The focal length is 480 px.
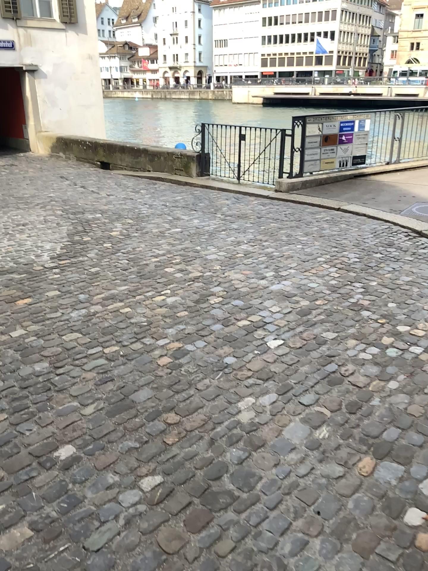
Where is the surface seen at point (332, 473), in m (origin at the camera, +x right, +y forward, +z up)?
(0.50, 1.98, -0.81)

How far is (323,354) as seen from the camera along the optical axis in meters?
2.90

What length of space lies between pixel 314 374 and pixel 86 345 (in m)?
1.39

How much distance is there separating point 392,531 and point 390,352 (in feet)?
4.45

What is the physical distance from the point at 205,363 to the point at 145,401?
18.9 inches

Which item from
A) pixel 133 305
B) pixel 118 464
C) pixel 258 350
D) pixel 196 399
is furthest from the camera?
pixel 133 305

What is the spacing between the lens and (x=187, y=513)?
1.78 m

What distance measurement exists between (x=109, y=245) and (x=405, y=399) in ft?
11.0

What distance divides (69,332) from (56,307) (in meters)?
0.45

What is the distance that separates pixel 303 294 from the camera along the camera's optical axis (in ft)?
12.5

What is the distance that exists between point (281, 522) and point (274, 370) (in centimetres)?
104

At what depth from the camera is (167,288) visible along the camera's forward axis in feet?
12.7

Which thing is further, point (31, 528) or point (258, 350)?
point (258, 350)

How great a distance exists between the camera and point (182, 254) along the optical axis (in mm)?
4680

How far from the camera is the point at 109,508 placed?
70.7 inches

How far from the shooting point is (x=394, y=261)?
4.59 m

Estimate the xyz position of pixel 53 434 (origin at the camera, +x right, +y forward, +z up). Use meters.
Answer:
(-0.73, 2.18, -0.71)

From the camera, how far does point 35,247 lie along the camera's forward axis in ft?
15.9

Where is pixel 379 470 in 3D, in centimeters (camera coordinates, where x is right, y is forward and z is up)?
(70, 200, -80)

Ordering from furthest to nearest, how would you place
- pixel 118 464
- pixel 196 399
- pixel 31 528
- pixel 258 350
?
pixel 258 350 → pixel 196 399 → pixel 118 464 → pixel 31 528

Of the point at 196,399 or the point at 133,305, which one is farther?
the point at 133,305

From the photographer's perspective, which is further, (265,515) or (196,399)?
(196,399)

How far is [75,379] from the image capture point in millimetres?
2600
